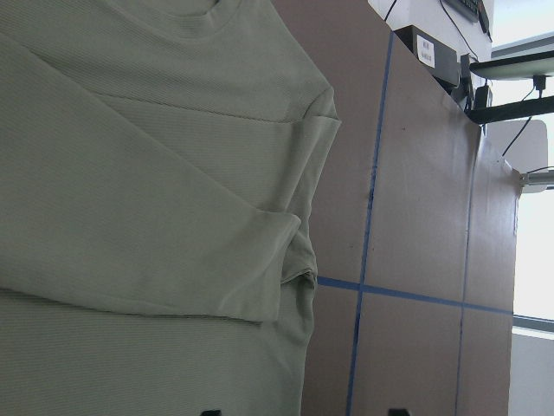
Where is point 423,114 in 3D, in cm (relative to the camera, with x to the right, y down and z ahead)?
(25.9, -16.9, 71.4)

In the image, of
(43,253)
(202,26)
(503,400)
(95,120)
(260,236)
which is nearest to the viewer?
(43,253)

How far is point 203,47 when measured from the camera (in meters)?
0.364

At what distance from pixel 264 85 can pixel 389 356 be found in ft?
1.463

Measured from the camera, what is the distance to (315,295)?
19.13 inches

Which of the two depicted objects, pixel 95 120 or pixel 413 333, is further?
pixel 413 333

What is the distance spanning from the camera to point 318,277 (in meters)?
0.491

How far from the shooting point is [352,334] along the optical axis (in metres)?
0.544

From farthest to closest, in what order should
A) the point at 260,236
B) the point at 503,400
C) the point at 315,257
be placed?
the point at 503,400 → the point at 315,257 → the point at 260,236

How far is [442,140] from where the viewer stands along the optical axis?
777 millimetres

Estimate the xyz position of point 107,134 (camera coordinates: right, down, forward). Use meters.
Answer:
(-0.126, -0.056, 0.300)

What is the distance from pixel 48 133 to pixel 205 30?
171mm

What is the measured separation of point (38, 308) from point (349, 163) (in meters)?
0.396

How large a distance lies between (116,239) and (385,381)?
0.482 meters

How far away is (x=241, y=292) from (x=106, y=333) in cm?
13.2

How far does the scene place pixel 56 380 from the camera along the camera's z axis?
0.275 meters

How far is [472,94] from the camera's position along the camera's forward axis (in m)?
1.043

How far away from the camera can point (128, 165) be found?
31.2 centimetres

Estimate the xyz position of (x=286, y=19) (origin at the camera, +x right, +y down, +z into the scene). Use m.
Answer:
(0.010, -0.213, 0.449)

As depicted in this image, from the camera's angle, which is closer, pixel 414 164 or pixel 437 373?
pixel 414 164

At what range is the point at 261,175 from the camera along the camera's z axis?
0.416 m

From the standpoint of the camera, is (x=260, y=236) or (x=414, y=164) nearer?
(x=260, y=236)

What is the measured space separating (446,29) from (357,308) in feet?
2.706
